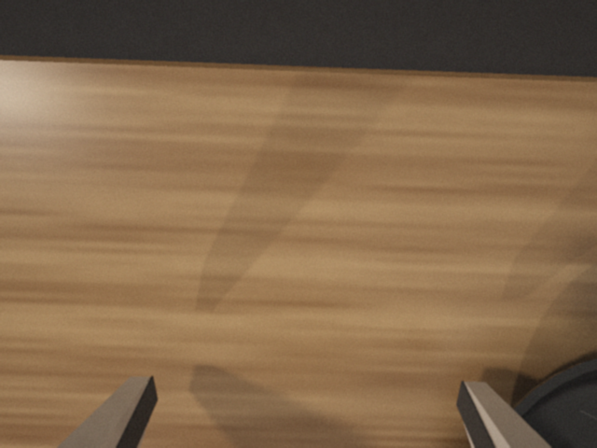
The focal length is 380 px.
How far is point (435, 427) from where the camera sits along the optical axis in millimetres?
120

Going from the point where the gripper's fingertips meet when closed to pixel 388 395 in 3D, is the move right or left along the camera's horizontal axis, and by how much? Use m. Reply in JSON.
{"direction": "right", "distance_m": 0.026}

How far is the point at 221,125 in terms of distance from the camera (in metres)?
0.110

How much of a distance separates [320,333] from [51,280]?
0.084m

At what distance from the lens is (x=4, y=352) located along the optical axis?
0.385 ft

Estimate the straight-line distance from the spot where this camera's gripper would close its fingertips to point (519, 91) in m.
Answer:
0.104

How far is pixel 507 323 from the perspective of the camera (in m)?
0.117

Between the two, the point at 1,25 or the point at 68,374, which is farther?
the point at 1,25

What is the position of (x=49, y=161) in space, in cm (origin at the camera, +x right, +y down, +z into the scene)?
(-7.3, -1.8, 11.1)

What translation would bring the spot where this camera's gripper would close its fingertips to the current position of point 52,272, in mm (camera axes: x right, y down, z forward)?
(-77, -31, 11)

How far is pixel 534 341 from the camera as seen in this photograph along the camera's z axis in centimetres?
11.7

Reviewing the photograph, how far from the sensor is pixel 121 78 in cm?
10.8

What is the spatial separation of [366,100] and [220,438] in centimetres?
11.4

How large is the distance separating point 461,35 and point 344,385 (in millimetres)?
617

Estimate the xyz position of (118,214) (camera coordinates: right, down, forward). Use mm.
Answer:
(-54, -3, 113)

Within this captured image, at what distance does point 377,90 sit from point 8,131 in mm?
108

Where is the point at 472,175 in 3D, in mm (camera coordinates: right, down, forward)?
(51, -14, 111)

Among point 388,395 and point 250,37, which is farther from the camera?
point 250,37

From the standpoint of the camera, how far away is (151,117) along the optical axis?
4.31 inches

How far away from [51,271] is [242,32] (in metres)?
0.577

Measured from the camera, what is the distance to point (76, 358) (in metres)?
0.118

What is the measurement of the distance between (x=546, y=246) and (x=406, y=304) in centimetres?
4.5

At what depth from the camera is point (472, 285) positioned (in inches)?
4.53

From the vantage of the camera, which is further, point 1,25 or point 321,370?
point 1,25
